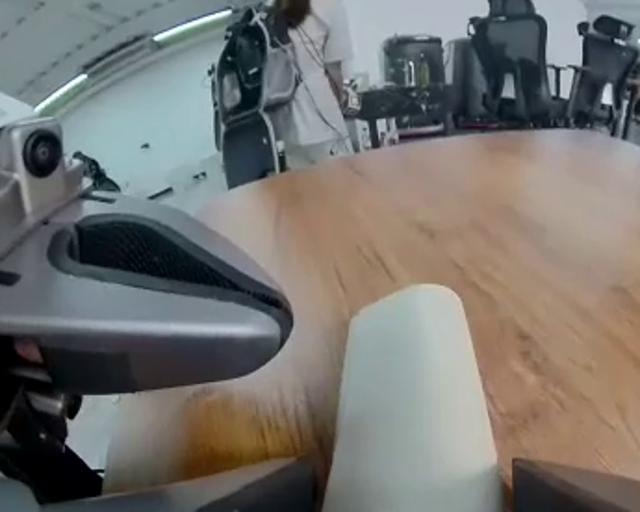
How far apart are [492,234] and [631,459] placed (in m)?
0.195

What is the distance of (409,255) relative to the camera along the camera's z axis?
21.6 cm

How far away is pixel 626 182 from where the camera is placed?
0.257 meters

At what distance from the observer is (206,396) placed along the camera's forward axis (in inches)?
6.25

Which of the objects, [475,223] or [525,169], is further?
[525,169]

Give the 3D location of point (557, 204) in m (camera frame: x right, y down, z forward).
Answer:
(0.242, -0.070, 0.233)

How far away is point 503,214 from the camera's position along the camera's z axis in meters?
0.237

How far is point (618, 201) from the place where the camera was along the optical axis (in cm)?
21.8

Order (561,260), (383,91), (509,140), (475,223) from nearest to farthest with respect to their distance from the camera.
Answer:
(561,260)
(475,223)
(509,140)
(383,91)

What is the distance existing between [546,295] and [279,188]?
1.370 ft

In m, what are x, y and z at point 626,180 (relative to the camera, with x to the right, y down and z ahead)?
(0.427, -0.149, 0.263)

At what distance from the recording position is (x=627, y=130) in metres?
1.845

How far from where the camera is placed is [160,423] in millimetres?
152

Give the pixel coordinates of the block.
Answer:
(409, 492)

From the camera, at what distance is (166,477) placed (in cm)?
12.0

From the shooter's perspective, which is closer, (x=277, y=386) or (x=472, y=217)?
(x=277, y=386)

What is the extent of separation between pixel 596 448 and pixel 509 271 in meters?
0.130

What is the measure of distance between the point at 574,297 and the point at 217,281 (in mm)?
197
